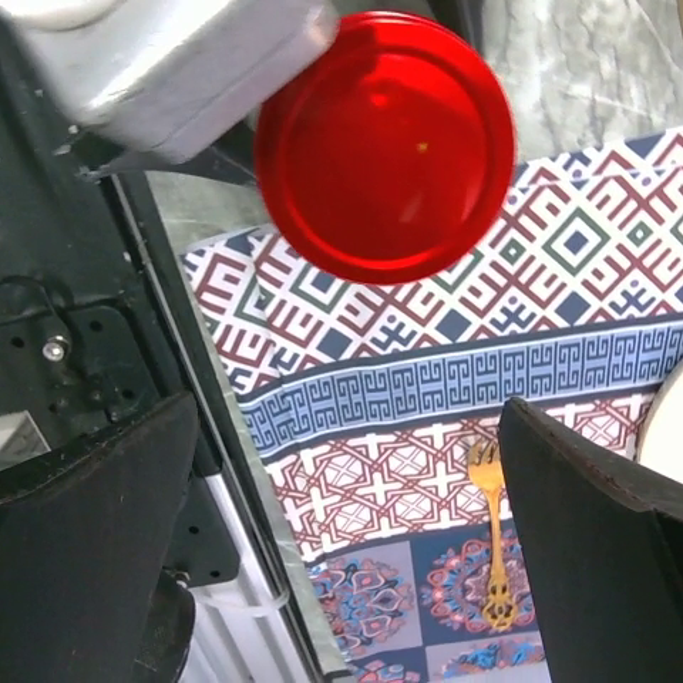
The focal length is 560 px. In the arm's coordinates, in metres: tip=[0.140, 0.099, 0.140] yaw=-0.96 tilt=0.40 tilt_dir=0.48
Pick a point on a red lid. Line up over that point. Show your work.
Red lid: pixel (386, 145)
Spot straight below the gripper: (340, 249)
Offset right in the image ≈ 0.012 m
Offset up in the image ≈ 0.065 m
Image right, in the arm's axes = (cos(yaw), sin(yaw)) = (cos(-0.96), sin(-0.96)) = (0.574, -0.819)
Image up, in the arm's axes = (-sin(yaw), cos(yaw)) = (0.819, 0.574)
Move = offset right × image right + offset up × image up = 0.012 × (0.574, -0.819) + 0.065 × (0.819, 0.574) = (0.060, 0.027) m
Goal = tip + move = (0.140, 0.099) + (0.060, 0.027) = (0.200, 0.126) m
Length of the move = √(0.060² + 0.027²) = 0.066 m
Lined up already (within 0.02 m)? 0.066 ≥ 0.02, so no
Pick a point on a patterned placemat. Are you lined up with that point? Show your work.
Patterned placemat: pixel (623, 248)
Spot straight below the gripper: (340, 249)
Offset right in the image ≈ 0.139 m
Offset up in the image ≈ -0.002 m
Image right, in the arm's axes = (cos(yaw), sin(yaw)) = (cos(-0.96), sin(-0.96)) = (0.574, -0.819)
Image up, in the arm's axes = (-sin(yaw), cos(yaw)) = (0.819, 0.574)
Move = offset right × image right + offset up × image up = 0.139 × (0.574, -0.819) + (-0.002) × (0.819, 0.574) = (0.078, -0.115) m
Goal = tip + move = (0.140, 0.099) + (0.078, -0.115) = (0.218, -0.016) m
Length of the move = √(0.078² + (-0.115)²) = 0.139 m
Lined up (within 0.02 m)? 0.139 ≥ 0.02, so no
